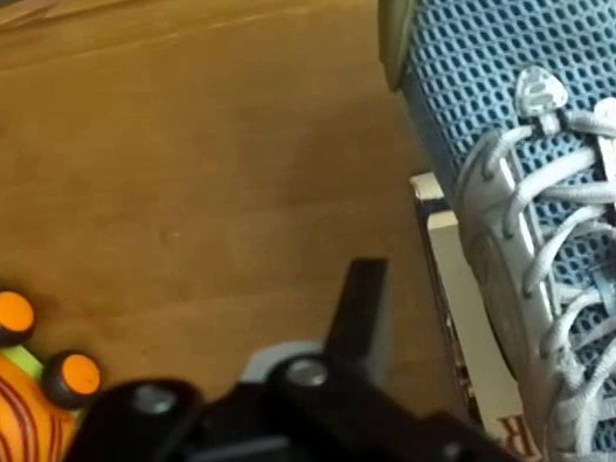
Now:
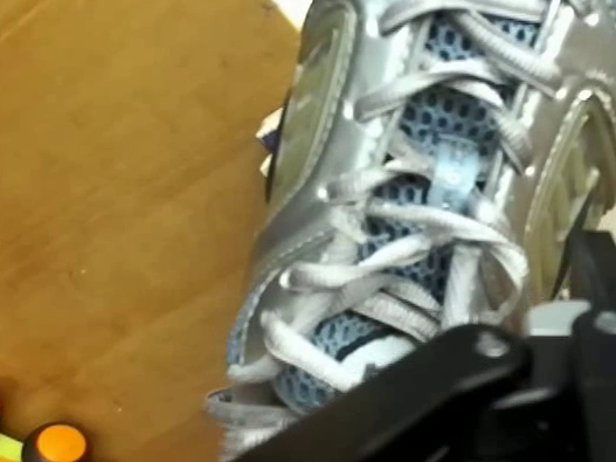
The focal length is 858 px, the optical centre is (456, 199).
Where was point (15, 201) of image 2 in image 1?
[146, 157]
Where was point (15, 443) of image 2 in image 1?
[36, 360]
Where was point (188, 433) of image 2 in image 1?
hidden
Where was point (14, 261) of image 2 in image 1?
[115, 204]
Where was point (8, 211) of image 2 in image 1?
[134, 162]
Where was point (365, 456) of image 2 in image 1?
on the gripper
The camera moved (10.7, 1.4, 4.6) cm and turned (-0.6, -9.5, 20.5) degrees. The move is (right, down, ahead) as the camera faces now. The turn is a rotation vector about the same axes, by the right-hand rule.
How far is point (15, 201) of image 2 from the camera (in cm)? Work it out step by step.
In image 1: (146, 157)
Lens distortion: small
Corrected for the turn = (146, 157) rotated by (0.6, 9.5, -20.5) degrees = (299, 232)
Shift in x = 299 − 15 = 284 px
Pixels from centre = 299 − 456 = -157 px
Depth = (focal length × move right − pixels from centre × move ahead) / shift = (858 × 10.7 − (-157) × 4.6) / 284 = (9180.6 − (-722.2)) / 284 = 9902.8 / 284 = 34.9 cm
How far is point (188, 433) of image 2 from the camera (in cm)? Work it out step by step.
In image 1: hidden, so can't triangulate
Estimated depth ≈ 40.0 cm
